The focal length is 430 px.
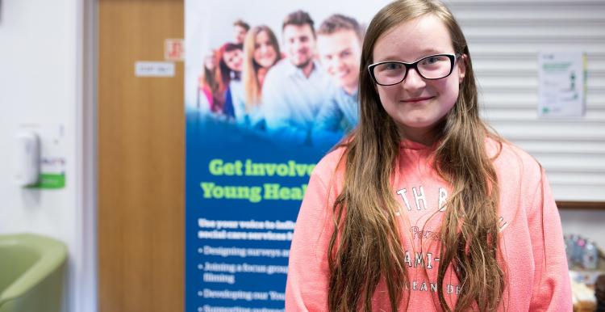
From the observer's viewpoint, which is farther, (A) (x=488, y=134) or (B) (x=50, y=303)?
(B) (x=50, y=303)

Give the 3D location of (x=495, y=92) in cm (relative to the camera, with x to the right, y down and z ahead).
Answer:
(134, -44, 302)

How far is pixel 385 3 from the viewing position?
2559 millimetres

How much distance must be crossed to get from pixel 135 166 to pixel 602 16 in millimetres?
3386

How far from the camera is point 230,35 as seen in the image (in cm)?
260

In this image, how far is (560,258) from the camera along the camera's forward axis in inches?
42.8

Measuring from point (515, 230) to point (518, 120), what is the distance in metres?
2.19

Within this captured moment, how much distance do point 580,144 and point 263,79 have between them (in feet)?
7.28

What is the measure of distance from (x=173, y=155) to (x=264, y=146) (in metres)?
0.86

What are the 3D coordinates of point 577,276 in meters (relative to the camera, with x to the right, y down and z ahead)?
(1.68, 0.73, 2.66)

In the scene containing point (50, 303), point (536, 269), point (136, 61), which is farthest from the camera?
point (136, 61)

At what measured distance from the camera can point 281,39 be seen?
2594 millimetres

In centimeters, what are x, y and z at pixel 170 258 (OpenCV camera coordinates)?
(-96, 75, 318)

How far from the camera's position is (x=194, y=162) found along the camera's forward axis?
2650 mm

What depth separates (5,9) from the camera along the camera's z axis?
113 inches

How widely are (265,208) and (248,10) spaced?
1.19 m

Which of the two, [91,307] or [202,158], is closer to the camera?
[202,158]

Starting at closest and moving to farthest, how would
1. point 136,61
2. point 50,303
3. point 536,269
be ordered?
point 536,269 < point 50,303 < point 136,61

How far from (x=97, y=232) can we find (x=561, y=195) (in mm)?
3299

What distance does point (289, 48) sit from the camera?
2.59 meters

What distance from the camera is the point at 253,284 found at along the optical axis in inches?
104

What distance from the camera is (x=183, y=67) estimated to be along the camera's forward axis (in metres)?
3.10

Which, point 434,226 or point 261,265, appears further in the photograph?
point 261,265
